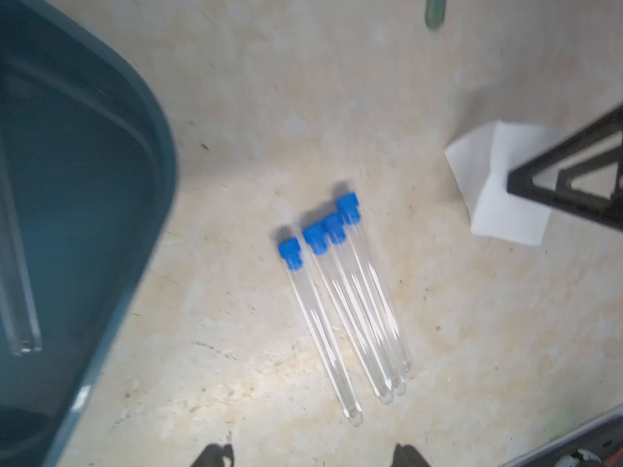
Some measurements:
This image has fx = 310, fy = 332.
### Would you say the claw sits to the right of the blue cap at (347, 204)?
Nope.

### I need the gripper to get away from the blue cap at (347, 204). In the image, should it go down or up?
Down.

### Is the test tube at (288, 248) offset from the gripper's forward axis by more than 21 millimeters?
Nope.

